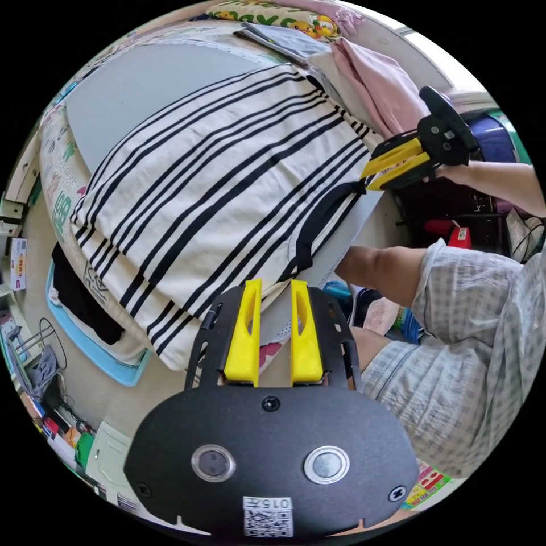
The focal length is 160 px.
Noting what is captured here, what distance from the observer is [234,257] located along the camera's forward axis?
0.19m

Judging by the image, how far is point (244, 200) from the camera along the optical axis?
18.6 cm

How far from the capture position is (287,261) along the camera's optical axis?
0.21 metres

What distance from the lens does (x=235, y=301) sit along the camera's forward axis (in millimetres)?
97

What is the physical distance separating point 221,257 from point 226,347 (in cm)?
13.4

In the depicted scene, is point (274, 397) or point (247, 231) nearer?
point (274, 397)

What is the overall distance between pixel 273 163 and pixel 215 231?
5.07 inches

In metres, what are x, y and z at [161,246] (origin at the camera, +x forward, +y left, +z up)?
(0.159, 0.136, 0.038)

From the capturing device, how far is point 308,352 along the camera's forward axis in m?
0.07

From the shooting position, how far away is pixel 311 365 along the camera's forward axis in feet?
0.21

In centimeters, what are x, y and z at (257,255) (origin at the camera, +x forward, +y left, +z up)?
(19.8, 2.3, 3.0)

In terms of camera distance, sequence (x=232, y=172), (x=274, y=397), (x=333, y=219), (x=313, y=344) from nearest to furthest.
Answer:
1. (x=274, y=397)
2. (x=313, y=344)
3. (x=232, y=172)
4. (x=333, y=219)

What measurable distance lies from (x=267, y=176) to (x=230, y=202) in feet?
0.21

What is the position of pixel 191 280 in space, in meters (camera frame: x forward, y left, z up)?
(0.176, 0.101, -0.002)

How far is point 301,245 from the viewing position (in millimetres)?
211

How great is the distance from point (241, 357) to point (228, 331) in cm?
1.6

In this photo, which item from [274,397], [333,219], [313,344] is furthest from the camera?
[333,219]

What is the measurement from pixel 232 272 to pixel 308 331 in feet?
0.45

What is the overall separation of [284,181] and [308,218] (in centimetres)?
6.4

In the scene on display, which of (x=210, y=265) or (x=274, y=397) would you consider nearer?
(x=274, y=397)

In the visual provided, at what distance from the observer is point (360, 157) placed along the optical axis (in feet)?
0.79

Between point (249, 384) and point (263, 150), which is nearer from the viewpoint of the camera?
point (249, 384)

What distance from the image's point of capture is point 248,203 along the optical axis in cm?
18.8
